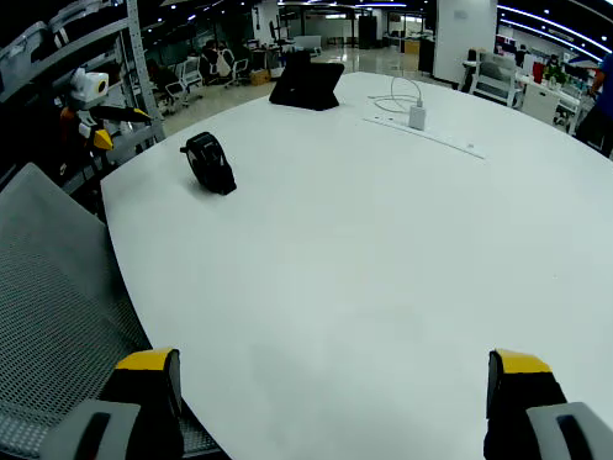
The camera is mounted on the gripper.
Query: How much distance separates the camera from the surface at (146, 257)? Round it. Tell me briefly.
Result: Close to 0.31 m.
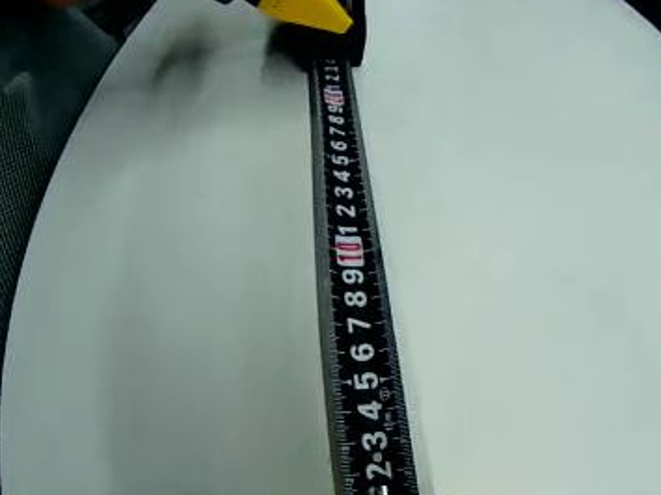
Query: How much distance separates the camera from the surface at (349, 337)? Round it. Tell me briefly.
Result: Close to 0.13 m.
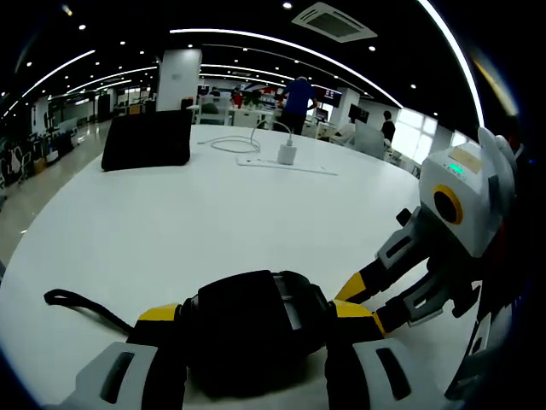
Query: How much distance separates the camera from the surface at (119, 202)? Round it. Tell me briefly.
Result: Close to 0.23 m.
